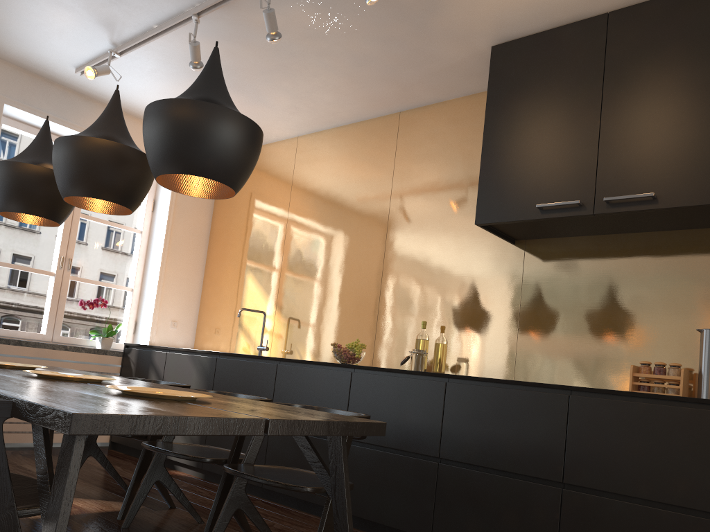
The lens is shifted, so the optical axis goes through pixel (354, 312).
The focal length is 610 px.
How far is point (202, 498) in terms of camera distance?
3667 mm

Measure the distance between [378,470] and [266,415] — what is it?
1.62 metres

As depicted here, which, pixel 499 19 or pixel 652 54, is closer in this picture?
pixel 652 54

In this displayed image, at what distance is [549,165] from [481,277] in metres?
0.90

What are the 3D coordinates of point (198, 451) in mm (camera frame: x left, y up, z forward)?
(717, -639, 2811)

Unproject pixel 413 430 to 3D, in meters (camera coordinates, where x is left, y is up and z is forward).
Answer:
(-0.30, -0.61, 3.17)

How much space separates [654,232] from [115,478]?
10.8 feet

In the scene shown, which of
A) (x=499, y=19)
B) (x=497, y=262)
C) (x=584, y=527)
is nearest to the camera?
(x=584, y=527)

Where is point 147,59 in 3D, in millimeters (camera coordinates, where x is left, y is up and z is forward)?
(1404, 1711, 4145)

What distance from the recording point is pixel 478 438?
2.93m

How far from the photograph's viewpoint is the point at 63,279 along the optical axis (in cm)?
501

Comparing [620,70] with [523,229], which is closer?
[620,70]

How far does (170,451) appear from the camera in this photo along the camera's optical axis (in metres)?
2.64

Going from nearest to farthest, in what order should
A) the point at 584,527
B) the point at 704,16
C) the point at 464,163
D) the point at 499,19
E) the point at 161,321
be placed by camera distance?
the point at 584,527, the point at 704,16, the point at 499,19, the point at 464,163, the point at 161,321

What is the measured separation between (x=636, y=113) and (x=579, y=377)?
1.38 metres

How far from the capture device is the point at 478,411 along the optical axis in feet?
9.69

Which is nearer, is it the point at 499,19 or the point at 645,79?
the point at 645,79

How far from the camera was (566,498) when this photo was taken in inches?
103

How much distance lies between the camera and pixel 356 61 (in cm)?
386

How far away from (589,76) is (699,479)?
199 cm

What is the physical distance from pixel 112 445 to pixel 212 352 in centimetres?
147

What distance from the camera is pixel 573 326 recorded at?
3.43 meters

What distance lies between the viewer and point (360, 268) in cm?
452
